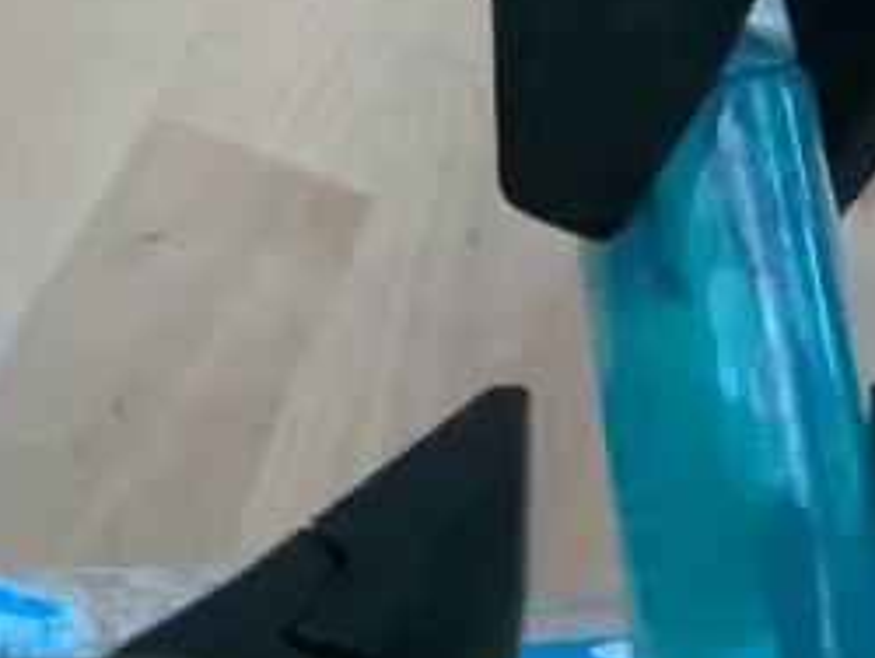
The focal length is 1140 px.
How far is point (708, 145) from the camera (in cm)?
9.1
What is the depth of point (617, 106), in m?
0.089
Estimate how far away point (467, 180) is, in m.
0.249
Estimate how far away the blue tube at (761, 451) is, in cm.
8.8
